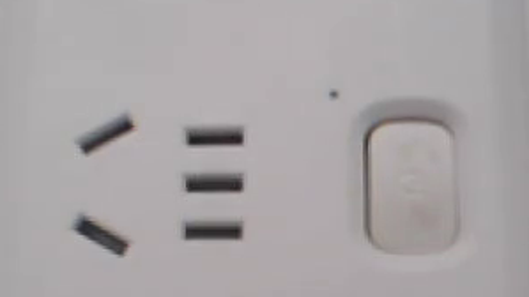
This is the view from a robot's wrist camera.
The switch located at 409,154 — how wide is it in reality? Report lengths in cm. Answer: 1.1 centimeters.
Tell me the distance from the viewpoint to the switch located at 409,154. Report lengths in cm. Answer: 11.1 centimeters.
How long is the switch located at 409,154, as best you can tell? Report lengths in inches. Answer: 0.7 inches.
